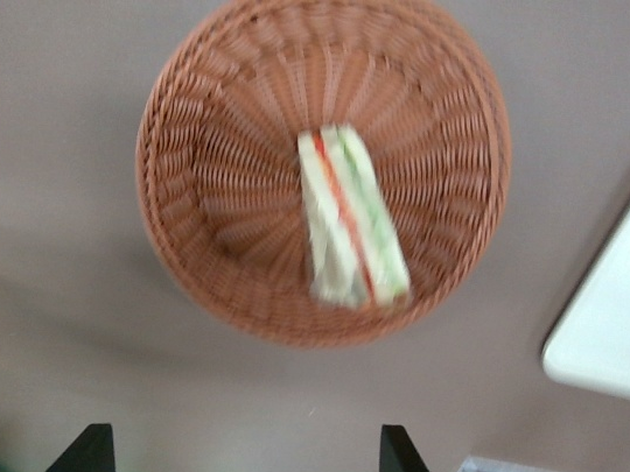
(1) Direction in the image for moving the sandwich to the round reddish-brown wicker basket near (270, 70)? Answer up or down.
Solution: up
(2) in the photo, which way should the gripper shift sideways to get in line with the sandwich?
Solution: right
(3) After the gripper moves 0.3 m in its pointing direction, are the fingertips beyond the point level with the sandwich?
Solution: yes
